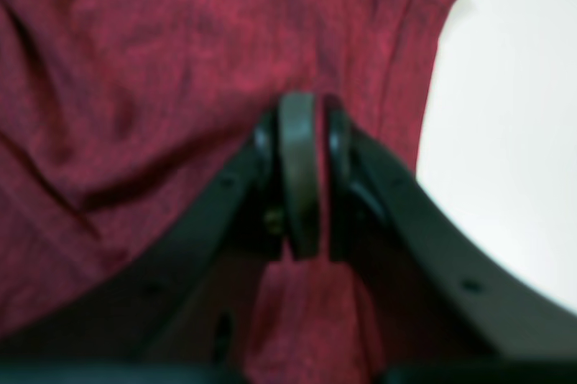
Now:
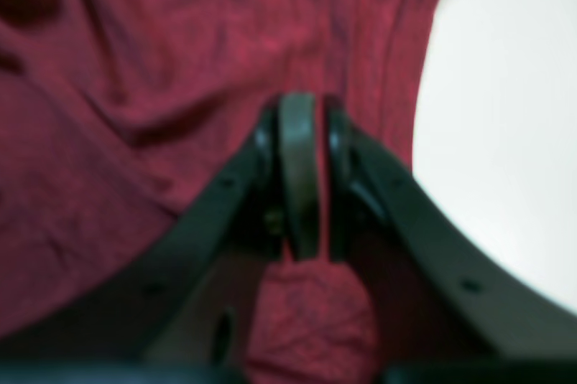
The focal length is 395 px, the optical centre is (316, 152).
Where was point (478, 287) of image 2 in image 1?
on the gripper
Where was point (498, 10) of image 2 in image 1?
[513, 32]
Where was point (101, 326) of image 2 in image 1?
on the gripper
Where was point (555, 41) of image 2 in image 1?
out of view
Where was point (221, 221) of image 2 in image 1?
on the gripper
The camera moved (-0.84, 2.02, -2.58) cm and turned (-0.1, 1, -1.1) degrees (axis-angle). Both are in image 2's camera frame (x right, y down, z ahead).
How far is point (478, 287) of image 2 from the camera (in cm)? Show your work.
In image 1: it moves with the camera, so can't triangulate
Estimated depth ≈ 5.7 cm
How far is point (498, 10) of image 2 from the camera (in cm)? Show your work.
In image 1: (513, 32)
Lens distortion: small
Without the rotation = (513, 32) rotated by (0.1, -1, 1.1) degrees = (507, 36)
Disparity in y = 36 − 10 = 26 px
Pixels from centre = 36 − 152 = -116 px
Depth = (focal length × move down − pixels from centre × move ahead) ÷ disparity = (395 × 2.02 − (-116) × (-2.58)) ÷ 26 = (797.9 − 299.28) ÷ 26 = 498.62 ÷ 26 = 19.2 cm
